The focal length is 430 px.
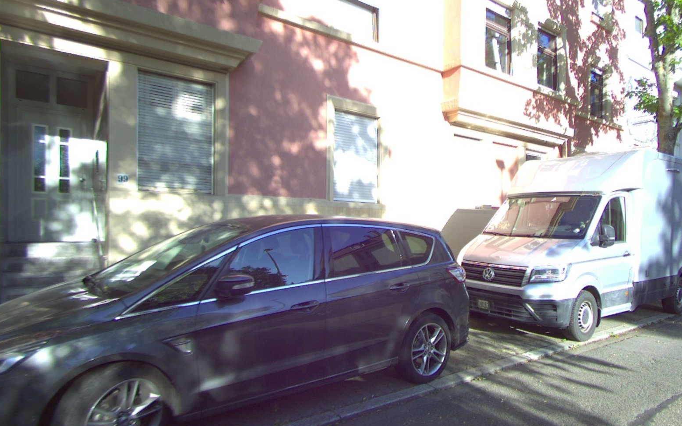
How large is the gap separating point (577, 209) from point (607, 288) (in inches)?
69.0

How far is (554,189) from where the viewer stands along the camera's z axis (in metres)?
6.99

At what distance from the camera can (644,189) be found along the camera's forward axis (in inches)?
273

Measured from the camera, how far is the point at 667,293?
7453mm

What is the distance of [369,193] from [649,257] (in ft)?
16.6

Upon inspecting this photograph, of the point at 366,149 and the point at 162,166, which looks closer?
the point at 162,166

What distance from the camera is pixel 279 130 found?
7.74 meters

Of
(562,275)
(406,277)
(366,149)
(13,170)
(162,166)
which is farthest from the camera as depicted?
(366,149)

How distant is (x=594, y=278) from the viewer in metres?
5.98

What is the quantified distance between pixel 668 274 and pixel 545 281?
133 inches

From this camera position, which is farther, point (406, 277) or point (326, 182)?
point (326, 182)

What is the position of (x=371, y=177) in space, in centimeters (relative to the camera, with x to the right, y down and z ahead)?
(64, -70, 906)

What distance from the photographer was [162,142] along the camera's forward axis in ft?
22.2

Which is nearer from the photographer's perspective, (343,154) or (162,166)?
(162,166)

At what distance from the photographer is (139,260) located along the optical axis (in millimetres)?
3640

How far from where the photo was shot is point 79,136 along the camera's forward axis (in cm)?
783

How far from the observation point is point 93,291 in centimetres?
316

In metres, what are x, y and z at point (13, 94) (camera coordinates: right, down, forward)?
(-5.33, -1.86, 7.33)

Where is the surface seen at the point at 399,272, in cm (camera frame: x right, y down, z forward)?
(56, 55, 417)

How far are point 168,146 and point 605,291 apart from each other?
6.87 metres

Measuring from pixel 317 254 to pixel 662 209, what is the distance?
6.59 meters

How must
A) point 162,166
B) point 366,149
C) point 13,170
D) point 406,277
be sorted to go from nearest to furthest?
point 406,277 → point 162,166 → point 13,170 → point 366,149

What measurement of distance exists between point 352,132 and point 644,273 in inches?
224
